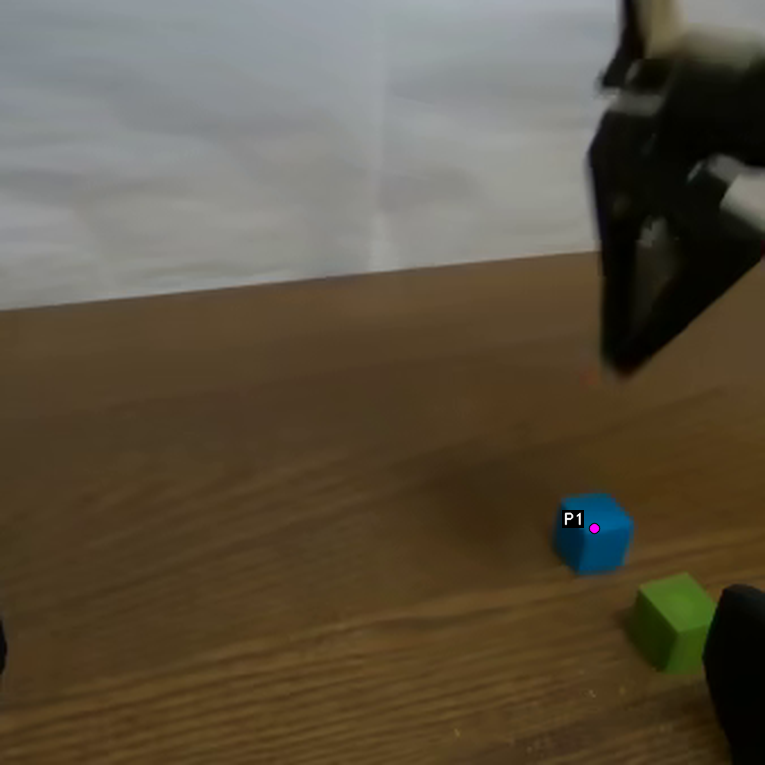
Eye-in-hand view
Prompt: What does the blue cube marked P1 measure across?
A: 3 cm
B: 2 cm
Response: A

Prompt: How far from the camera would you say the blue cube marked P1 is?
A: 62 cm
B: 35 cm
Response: B

